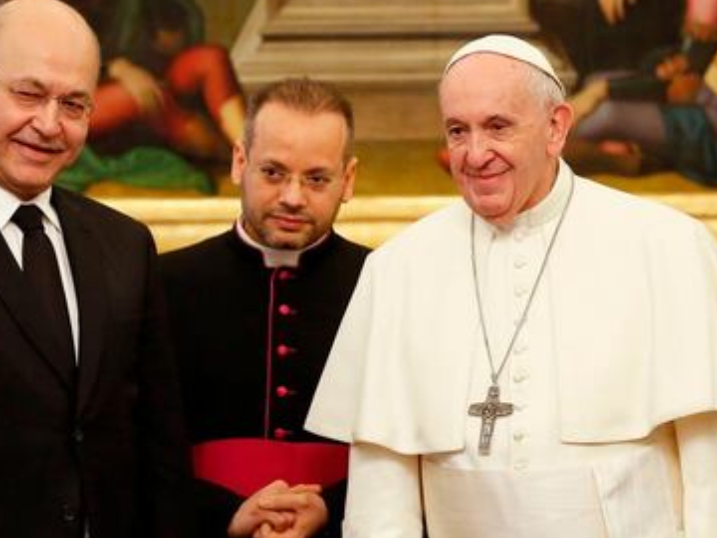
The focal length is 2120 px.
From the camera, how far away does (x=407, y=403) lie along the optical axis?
4022 millimetres

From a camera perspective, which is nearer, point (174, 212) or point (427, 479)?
point (427, 479)

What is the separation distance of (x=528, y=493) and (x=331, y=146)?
0.91 meters

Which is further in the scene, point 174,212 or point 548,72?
point 174,212

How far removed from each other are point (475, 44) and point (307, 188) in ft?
1.78

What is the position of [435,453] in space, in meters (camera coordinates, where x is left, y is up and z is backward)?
(-0.14, -0.35, -4.00)

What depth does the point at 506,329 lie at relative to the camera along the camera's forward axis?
13.3 ft

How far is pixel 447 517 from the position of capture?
3986 mm

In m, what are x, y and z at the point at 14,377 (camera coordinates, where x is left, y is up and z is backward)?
(0.59, -0.19, -3.66)

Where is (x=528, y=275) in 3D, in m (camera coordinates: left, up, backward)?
(-0.33, -0.01, -4.08)

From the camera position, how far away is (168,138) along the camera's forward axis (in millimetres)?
5782

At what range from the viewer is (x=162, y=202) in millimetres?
5757

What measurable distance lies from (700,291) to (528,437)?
426 mm

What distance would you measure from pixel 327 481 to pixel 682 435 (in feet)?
2.79

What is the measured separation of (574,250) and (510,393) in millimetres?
322

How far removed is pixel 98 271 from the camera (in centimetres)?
385

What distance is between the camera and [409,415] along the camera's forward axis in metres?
4.01

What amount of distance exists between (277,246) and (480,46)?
2.30 feet

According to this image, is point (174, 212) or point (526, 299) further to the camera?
point (174, 212)

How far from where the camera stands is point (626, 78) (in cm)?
579

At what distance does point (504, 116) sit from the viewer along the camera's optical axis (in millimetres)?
3979
